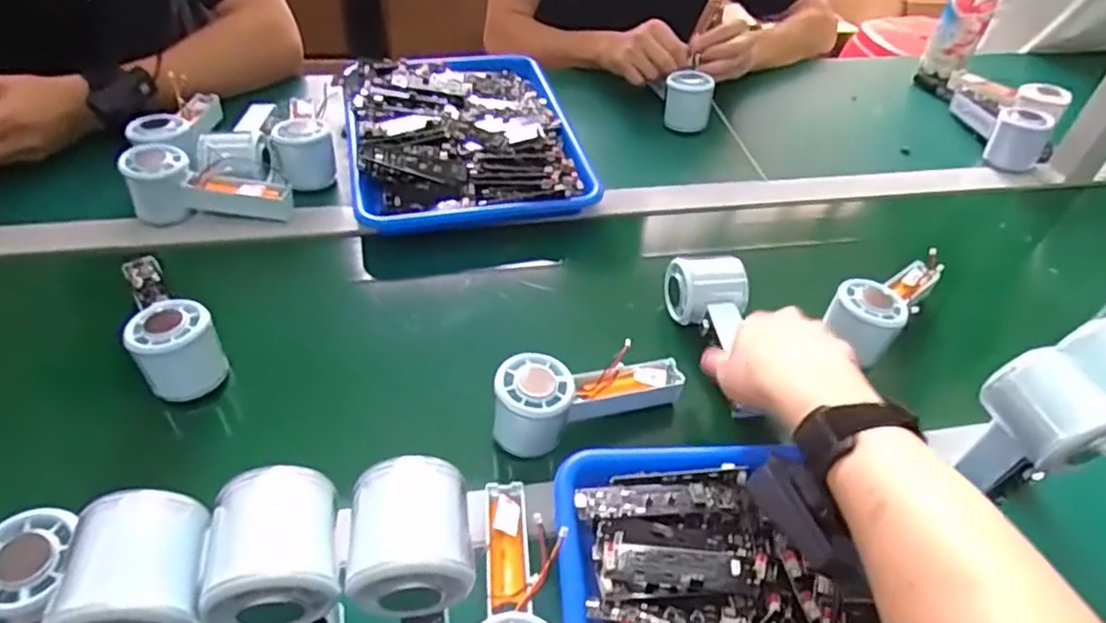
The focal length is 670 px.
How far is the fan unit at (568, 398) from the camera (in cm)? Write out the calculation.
Edge pixels: (492, 382), (685, 382)
True size ≈ 15.0 cm
Size in pixels = 685 - 492 = 193 px
Distance = focal length * true size / size in pixels = 670 * 15.0 / 193 = 52.1 cm
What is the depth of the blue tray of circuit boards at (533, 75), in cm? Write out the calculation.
Edge pixels: (348, 176), (599, 176)
True size ≈ 28.6 cm
Size in pixels = 599 - 348 = 251 px
Distance = focal length * true size / size in pixels = 670 * 28.6 / 251 = 76.3 cm
